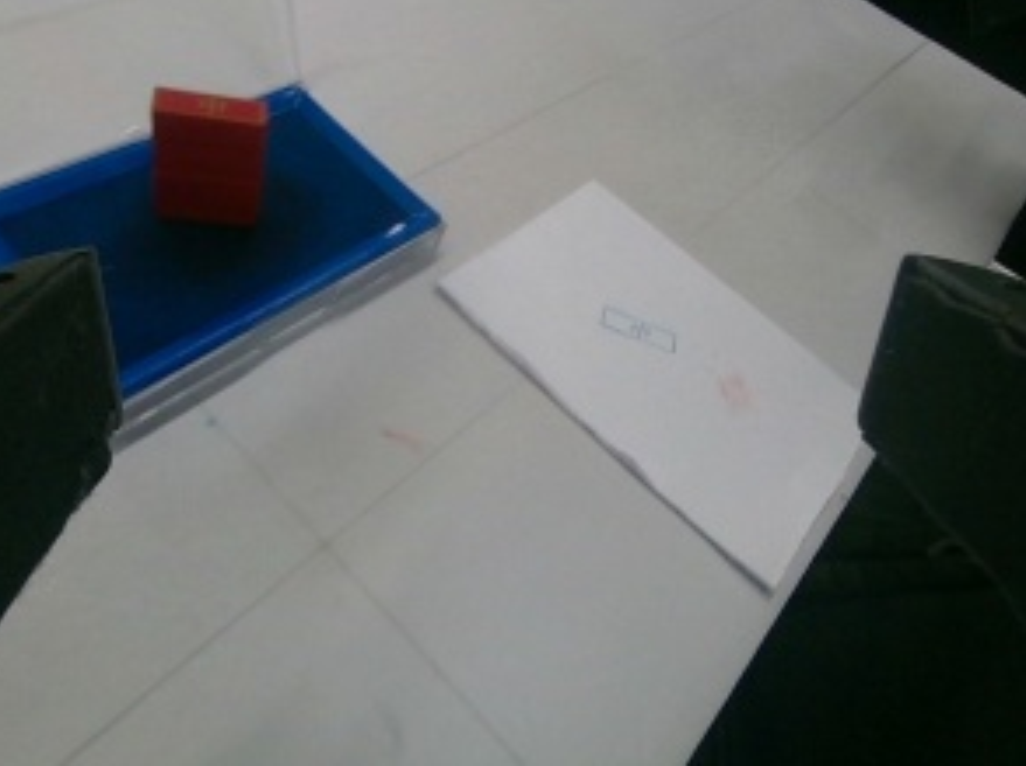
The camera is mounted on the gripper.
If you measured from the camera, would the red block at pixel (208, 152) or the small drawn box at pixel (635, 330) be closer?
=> The red block is nearer the lens.
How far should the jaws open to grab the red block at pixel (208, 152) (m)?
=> Maybe 0.032 m.
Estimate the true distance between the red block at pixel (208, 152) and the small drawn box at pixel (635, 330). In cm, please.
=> I get 16.4 cm.
